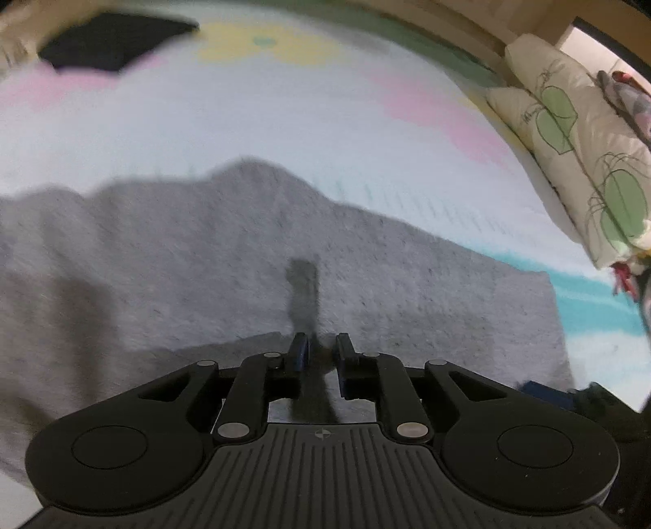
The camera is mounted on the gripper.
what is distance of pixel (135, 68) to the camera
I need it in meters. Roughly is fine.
0.28 m.

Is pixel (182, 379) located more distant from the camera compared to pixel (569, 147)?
no

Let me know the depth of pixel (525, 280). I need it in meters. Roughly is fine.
It's 0.27 m away.

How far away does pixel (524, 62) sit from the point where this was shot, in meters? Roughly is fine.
I'd estimate 0.48 m.

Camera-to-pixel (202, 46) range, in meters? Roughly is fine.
Roughly 0.35 m from the viewpoint.

